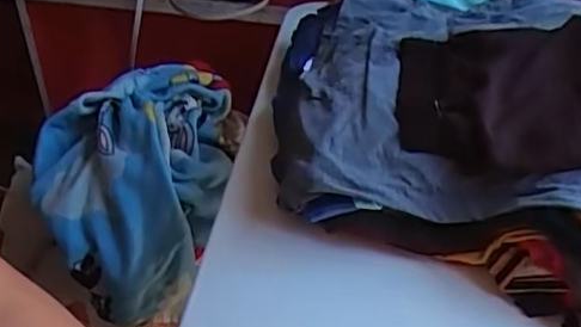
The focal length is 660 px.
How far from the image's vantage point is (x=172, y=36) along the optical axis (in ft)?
4.48

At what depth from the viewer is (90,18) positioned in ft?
4.55

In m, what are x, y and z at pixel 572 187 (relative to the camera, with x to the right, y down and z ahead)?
(0.285, 0.025, 0.670)

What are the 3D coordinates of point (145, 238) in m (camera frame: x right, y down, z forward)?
(-0.212, 0.109, 0.971)

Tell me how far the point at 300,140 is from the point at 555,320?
342 millimetres

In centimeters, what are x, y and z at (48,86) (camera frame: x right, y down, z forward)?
(-53.3, -17.0, 147.0)

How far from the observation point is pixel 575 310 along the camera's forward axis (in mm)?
658

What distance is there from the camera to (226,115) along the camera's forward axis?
3.880 ft

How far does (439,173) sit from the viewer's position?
74.1 cm

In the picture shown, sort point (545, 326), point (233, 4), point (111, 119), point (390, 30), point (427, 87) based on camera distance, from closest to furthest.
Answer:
point (545, 326)
point (427, 87)
point (390, 30)
point (111, 119)
point (233, 4)

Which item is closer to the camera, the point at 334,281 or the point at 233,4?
the point at 334,281

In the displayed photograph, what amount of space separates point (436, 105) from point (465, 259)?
176 millimetres

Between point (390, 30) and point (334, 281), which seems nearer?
point (334, 281)

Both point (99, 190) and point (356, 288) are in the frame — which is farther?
point (99, 190)

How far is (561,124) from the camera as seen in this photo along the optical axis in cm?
70.9

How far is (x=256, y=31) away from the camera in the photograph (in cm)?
130.6

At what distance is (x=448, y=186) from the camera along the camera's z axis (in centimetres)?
73.7

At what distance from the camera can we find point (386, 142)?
29.22 inches

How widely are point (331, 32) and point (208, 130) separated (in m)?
0.27

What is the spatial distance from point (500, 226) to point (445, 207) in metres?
0.06

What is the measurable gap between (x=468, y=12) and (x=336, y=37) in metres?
0.20

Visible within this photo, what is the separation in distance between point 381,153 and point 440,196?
0.264 feet

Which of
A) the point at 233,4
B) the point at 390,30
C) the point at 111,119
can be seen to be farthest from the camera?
the point at 233,4
